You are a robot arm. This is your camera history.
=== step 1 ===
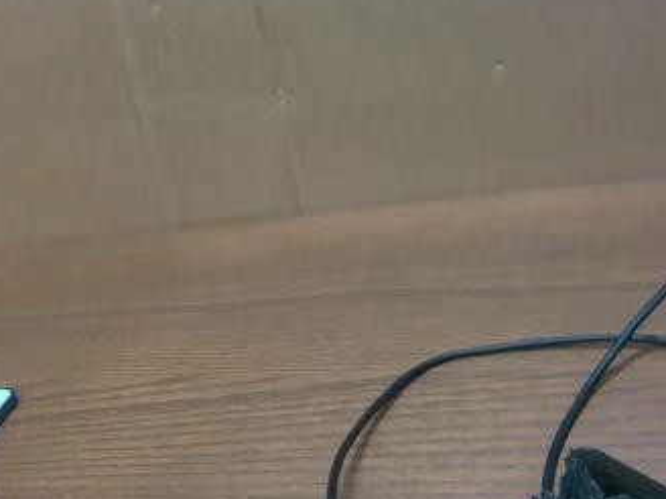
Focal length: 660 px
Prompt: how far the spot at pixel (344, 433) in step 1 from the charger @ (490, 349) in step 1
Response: 10.7 centimetres

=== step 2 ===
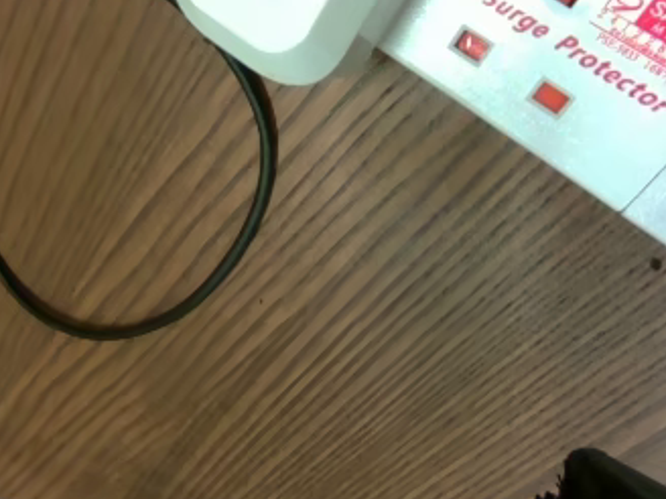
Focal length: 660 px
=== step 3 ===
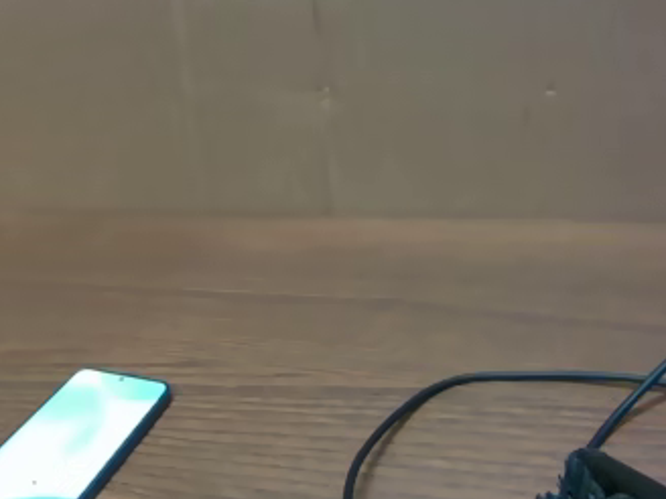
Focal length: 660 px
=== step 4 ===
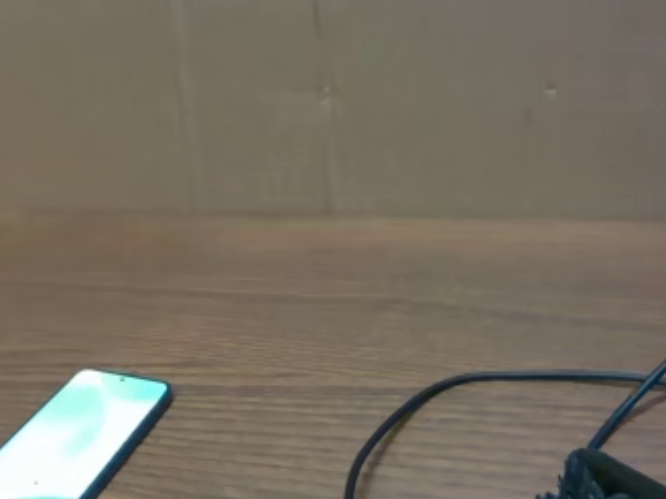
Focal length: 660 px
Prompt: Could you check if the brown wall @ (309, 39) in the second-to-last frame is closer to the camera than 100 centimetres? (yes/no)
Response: yes

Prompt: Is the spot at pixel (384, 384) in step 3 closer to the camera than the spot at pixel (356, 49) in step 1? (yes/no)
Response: yes

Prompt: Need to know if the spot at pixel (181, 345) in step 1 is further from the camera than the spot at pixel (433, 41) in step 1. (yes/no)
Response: no

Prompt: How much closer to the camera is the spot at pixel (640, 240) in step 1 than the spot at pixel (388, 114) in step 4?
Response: 10.5 centimetres

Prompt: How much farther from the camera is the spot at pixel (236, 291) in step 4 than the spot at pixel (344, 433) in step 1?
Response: 16.2 centimetres

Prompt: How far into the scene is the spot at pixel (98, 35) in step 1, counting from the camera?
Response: 60.9 centimetres

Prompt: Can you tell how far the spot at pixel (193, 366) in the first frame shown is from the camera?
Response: 45.2 centimetres

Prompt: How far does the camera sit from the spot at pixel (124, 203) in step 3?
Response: 71.4 centimetres

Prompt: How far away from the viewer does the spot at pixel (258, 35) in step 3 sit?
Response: 60.5 centimetres

